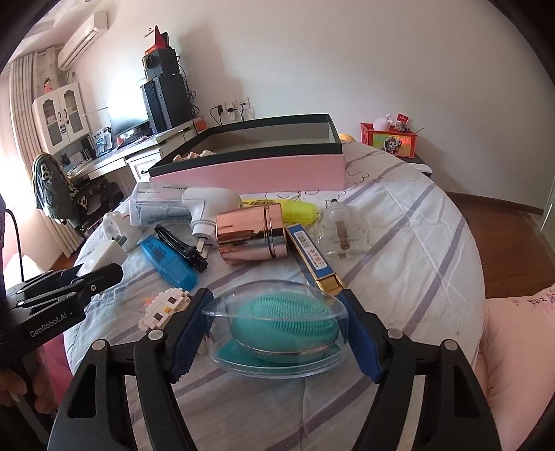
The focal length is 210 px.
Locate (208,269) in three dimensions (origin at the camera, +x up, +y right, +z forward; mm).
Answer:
(-27, -56, 175)

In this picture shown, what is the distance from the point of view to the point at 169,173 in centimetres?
26.8

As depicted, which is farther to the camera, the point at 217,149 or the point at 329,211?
the point at 217,149

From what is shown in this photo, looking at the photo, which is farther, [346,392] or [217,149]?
[217,149]

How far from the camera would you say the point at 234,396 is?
9.2cm

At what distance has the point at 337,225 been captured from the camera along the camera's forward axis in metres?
0.176

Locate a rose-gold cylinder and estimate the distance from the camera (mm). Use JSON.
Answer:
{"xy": [250, 236], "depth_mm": 152}

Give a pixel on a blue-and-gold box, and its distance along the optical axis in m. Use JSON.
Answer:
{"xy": [312, 253], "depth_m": 0.150}

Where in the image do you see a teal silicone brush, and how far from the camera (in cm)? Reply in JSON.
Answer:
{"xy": [281, 323], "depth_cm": 8.8}

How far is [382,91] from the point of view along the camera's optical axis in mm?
982

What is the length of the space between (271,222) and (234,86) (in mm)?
1411

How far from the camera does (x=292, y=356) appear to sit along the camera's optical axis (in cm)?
8.3

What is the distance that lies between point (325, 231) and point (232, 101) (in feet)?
4.625

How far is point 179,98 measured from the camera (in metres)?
1.063

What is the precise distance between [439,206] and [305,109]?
1258 mm

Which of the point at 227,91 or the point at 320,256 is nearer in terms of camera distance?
the point at 320,256

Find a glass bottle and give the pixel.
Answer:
[343, 232]

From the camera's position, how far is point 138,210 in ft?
0.603

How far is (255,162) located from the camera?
0.789ft

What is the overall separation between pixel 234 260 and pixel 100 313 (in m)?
0.147

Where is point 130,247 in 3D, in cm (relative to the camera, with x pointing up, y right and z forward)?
(-1.2, -16.7, 21.0)
